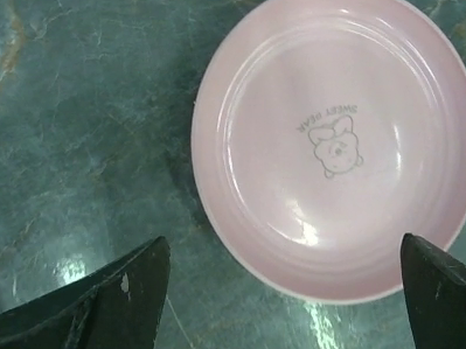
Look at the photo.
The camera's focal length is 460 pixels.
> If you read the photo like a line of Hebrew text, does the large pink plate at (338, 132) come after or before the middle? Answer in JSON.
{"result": "before"}
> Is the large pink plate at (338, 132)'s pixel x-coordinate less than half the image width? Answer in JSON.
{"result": "no"}
